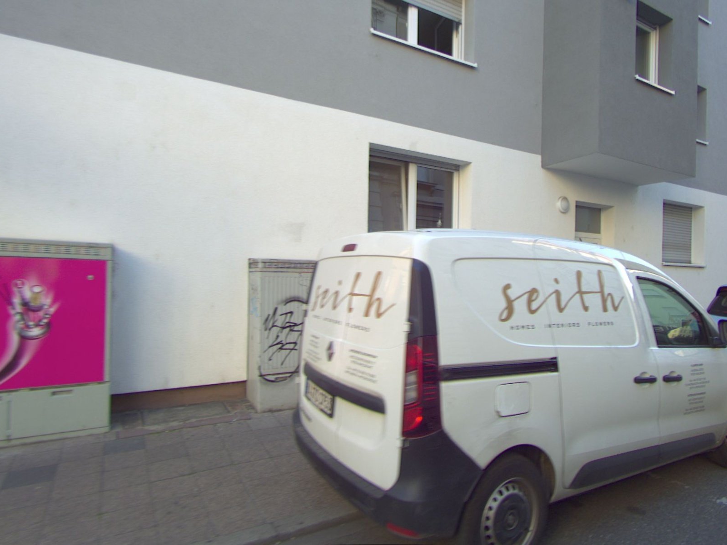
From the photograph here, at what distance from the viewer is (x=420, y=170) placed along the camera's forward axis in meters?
8.97

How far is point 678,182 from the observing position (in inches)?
377

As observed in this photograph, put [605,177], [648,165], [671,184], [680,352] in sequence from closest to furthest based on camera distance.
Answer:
[680,352]
[648,165]
[605,177]
[671,184]

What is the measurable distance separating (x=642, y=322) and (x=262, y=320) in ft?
11.4

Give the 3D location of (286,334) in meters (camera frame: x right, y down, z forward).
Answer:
(-0.82, 0.65, 4.91)

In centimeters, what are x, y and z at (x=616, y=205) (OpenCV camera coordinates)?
(495, -125, 849)

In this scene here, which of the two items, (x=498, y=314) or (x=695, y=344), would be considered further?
(x=695, y=344)

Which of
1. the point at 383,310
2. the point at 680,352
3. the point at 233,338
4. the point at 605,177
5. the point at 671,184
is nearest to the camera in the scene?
the point at 383,310

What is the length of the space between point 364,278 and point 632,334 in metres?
1.82

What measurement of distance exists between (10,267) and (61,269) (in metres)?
0.34

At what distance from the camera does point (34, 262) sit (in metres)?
3.89

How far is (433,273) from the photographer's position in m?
2.18

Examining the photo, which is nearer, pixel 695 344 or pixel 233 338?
pixel 695 344

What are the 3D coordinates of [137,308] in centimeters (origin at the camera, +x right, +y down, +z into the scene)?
(-228, 35, 465)

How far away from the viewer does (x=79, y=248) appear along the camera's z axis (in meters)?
4.04

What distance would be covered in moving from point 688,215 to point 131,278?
1162 centimetres

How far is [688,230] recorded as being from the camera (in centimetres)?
1026

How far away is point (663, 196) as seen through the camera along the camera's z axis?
949cm

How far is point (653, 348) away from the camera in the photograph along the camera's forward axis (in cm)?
291

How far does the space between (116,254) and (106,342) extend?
0.83 metres

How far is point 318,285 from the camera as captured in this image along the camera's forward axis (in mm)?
3006

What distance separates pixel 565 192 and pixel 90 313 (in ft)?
23.8

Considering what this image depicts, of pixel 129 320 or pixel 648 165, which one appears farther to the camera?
pixel 648 165
